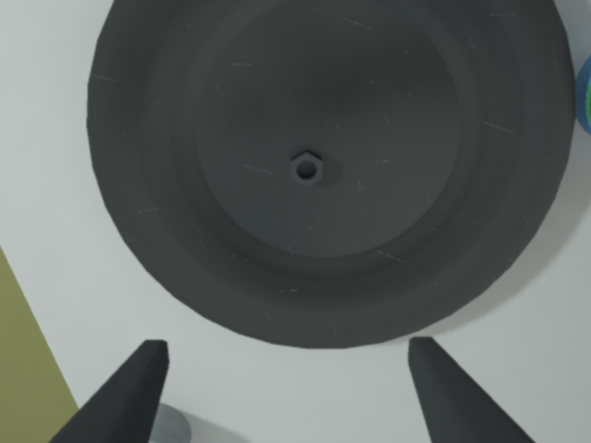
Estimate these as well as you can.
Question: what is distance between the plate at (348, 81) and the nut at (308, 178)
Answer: 5.2 cm.

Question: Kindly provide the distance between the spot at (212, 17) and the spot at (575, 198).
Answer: 21.3 cm.

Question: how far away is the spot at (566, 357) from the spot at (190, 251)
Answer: 23.6 cm.

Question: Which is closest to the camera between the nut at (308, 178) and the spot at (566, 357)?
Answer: The nut at (308, 178).

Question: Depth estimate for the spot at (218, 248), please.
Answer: 30.5 cm.

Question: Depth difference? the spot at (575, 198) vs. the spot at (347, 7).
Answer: 4.1 cm.

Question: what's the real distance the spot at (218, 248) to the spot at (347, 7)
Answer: 13.9 cm.

